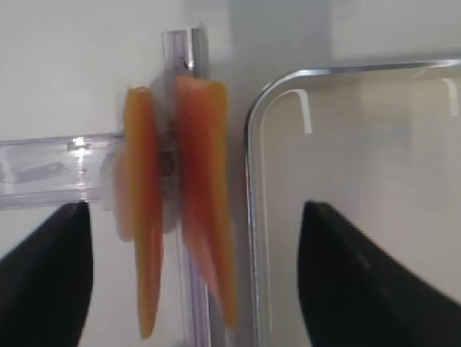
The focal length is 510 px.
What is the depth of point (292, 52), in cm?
25.7
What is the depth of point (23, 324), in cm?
7.7
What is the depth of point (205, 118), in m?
0.171
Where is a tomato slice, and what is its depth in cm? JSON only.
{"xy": [142, 140], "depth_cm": 17.5}
